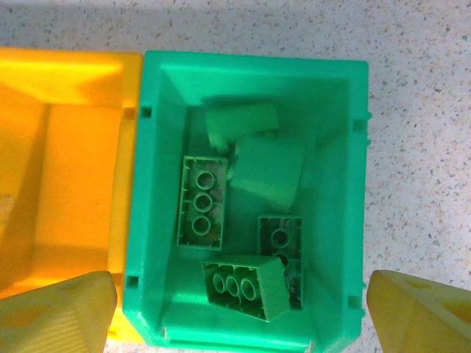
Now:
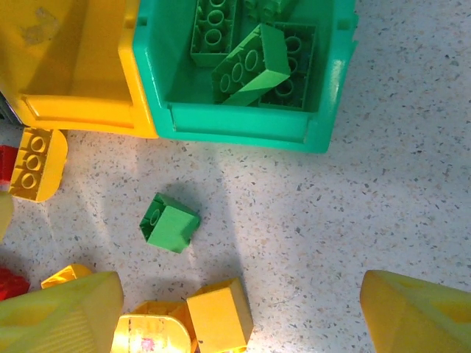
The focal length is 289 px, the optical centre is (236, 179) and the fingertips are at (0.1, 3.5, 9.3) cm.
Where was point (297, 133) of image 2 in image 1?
[298, 349]
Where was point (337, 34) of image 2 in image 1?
[348, 312]
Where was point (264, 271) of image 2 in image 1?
out of view
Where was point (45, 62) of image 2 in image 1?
[0, 250]
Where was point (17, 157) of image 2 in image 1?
out of view
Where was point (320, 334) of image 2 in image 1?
out of view
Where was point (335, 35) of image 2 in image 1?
[346, 313]
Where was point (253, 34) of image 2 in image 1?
[248, 267]
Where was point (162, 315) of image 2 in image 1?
out of view
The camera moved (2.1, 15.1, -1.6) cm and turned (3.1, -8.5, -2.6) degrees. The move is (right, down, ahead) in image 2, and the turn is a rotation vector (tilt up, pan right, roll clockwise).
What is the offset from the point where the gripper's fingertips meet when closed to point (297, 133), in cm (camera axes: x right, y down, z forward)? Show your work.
Same point in image 1: (298, 349)
Lens distortion: small
Corrected for the turn = (298, 349) rotated by (-3.1, 8.5, 2.6) degrees = (339, 383)
Shift in y = 383 - 133 = 250 px
Pixels from centre = 383 - 179 = 204 px
Depth = (focal length × move down - pixels from centre × move ahead) / shift = (289 × 15.1 - 204 × (-1.6)) / 250 = (4363.9 - (-326.4)) / 250 = 4690.3 / 250 = 18.8 cm
Right of the camera = (x - centre x) × depth / focal length = (297 - 236) × 18.8 / 289 = 4.0 cm
Down from the camera = (y - centre y) × depth / focal length = (133 - 179) × 18.8 / 289 = -3.0 cm
From the fingertips = (right, down, depth) - fingertips = (4.0, -3.0, 18.8) - (0.1, 3.5, 9.3) = (3.9, -6.5, 9.5) cm
Between the fingers? no
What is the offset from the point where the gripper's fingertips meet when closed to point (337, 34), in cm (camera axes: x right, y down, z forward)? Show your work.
Same point in image 1: (348, 312)
Lens distortion: small
Corrected for the turn = (348, 312) rotated by (-3.1, 8.5, 2.6) degrees = (398, 349)
Shift in y = 349 - 34 = 315 px
Pixels from centre = 349 - 179 = 170 px
Depth = (focal length × move down - pixels from centre × move ahead) / shift = (289 × 15.1 - 170 × (-1.6)) / 315 = (4363.9 - (-272)) / 315 = 4635.9 / 315 = 14.7 cm
Right of the camera = (x - centre x) × depth / focal length = (337 - 236) × 14.7 / 289 = 5.1 cm
Down from the camera = (y - centre y) × depth / focal length = (34 - 179) × 14.7 / 289 = -7.4 cm
From the fingertips = (right, down, depth) - fingertips = (5.1, -7.4, 14.7) - (0.1, 3.5, 9.3) = (5.0, -10.9, 5.4) cm
Between the fingers? no
